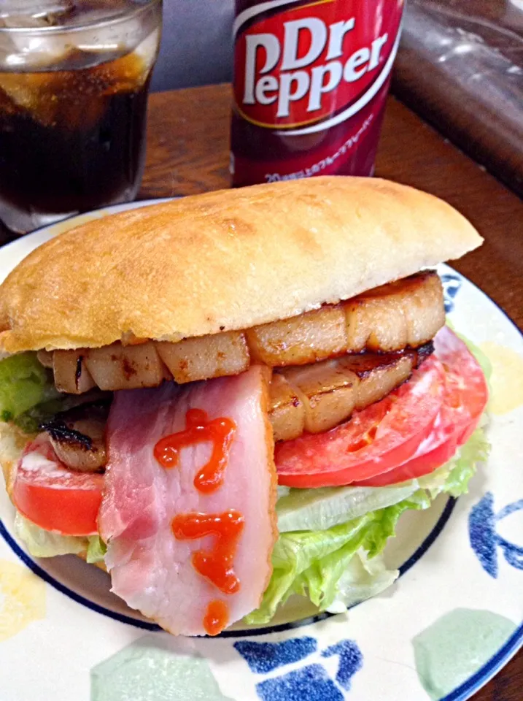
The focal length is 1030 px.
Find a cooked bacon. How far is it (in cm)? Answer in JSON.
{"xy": [264, 342], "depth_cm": 28.3}
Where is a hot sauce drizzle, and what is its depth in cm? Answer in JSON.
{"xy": [208, 523], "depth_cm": 27.8}
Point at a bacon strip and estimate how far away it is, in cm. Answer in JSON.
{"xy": [175, 493], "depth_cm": 28.1}
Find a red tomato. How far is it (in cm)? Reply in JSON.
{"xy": [428, 442], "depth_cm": 30.4}
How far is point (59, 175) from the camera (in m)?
0.397
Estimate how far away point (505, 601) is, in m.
0.283
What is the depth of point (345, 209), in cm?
30.1
